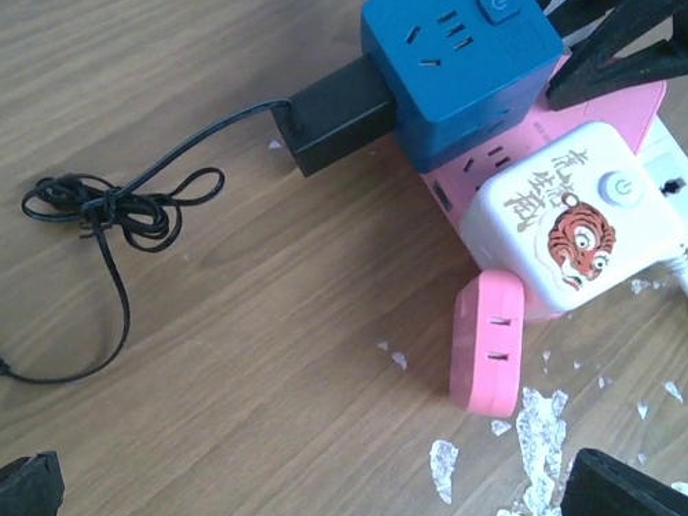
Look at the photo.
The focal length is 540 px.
<question>How much further along its pointing direction must the tool tip go to reach the level of the blue cube socket (centimeters)? Tell me briefly.</question>
<answer>That'd be 15.1 cm.</answer>
<question>What is the lateral distance, with direction, from the gripper tips to the blue cube socket (centimeters)? Tell me briefly.</question>
<answer>Looks like 5.7 cm right.</answer>
<question>right shift needed to reach the white cube?</question>
<answer>yes</answer>
<question>The black plug — how much sideways and how much up or down to line up (centimeters)? Tell me briefly.</question>
<answer>Approximately 1.2 cm right and 4.2 cm up.</answer>
<question>How far forward, along the gripper's axis, is the black plug from the tips of the jaws (centimeters)? Tell me briefly.</question>
<answer>Estimated 16.4 cm.</answer>
<question>If I'm looking through this camera, how far away is the white cube (centimeters)? Tell me briefly.</question>
<answer>About 19.1 cm from the camera.</answer>
